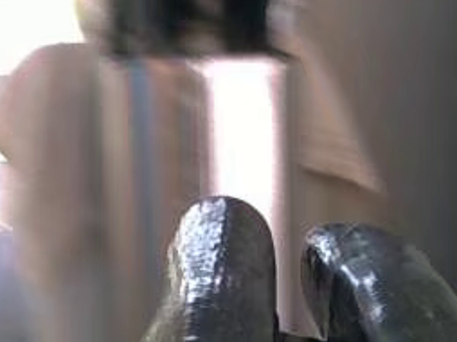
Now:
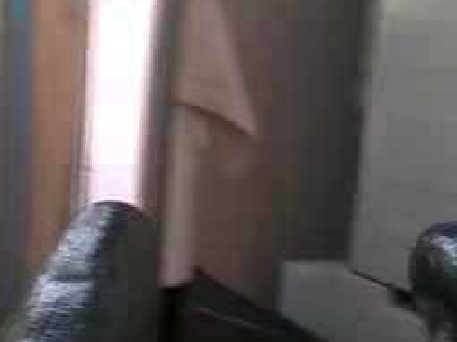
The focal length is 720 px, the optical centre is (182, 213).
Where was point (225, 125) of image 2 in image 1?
[346, 186]
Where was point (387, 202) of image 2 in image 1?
out of view
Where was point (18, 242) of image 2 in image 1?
hidden
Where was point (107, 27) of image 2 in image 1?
[225, 112]
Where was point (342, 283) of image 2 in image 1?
out of view
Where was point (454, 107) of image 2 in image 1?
out of view
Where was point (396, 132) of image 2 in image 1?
out of view
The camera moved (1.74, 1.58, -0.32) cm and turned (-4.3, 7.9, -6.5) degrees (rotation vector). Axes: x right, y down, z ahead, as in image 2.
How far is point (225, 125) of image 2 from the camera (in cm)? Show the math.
In image 1: (346, 186)
Lens distortion: small
Corrected for the turn = (346, 186) rotated by (4.3, -7.9, 6.5) degrees = (250, 146)
Parallax in x = 250 − 225 = 25 px
Pixels from centre = 250 − 182 = 68 px
Depth = (focal length × move right − pixels from centre × move ahead) ÷ parallax = (720 × 1.74 − 68 × (-0.32)) ÷ 25 = (1252.8 − (-21.76)) ÷ 25 = 1274.56 ÷ 25 = 51.0 cm
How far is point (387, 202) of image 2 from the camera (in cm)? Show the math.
In image 1: out of view, so can't triangulate
Depth ≈ 53.1 cm
